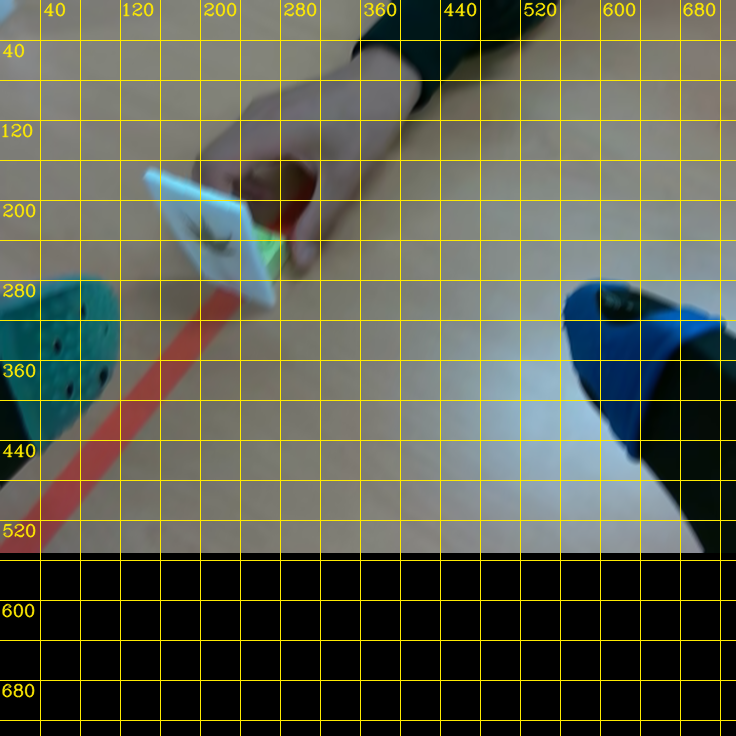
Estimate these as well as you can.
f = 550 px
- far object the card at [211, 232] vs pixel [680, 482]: card at [211, 232]
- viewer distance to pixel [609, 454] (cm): 28.8
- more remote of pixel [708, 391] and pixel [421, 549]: pixel [421, 549]
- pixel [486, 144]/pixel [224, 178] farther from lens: pixel [486, 144]
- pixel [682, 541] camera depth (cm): 26.5
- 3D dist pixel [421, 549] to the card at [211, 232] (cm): 19.8
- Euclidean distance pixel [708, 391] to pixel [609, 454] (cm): 24.3
